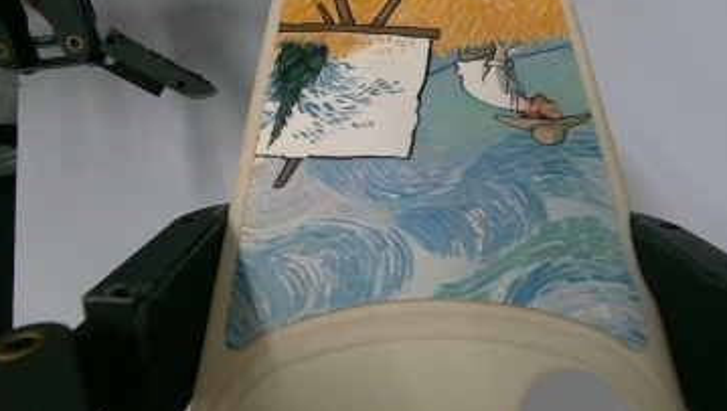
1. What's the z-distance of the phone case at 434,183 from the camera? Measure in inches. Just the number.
3.6
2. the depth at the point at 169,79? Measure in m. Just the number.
0.165
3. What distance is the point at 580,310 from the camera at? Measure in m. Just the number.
0.080
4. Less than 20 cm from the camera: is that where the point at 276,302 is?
yes
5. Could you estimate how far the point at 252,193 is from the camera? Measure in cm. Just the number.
9.4
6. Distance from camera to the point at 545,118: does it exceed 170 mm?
no
